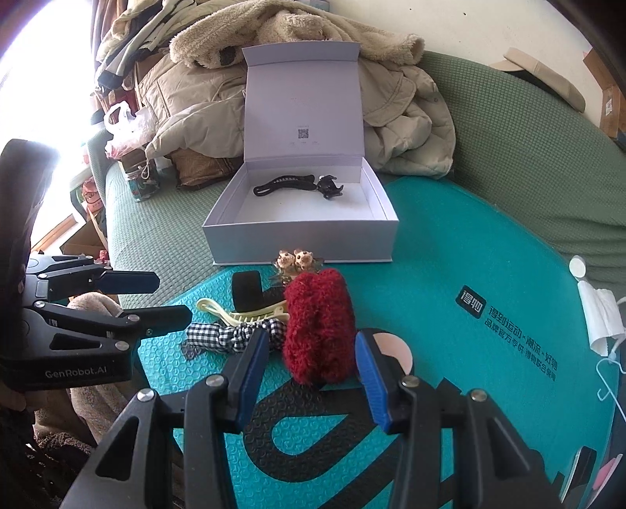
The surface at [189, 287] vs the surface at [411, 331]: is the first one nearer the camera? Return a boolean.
False
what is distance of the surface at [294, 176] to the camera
0.417 m.
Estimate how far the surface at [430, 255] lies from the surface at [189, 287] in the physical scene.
0.319 m.
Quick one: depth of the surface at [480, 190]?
0.463 m.
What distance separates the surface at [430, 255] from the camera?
0.300 m.
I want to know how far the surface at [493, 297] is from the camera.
0.246 m.
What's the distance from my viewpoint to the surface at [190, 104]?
0.379 m.
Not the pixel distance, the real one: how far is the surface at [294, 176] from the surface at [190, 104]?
0.300 m.
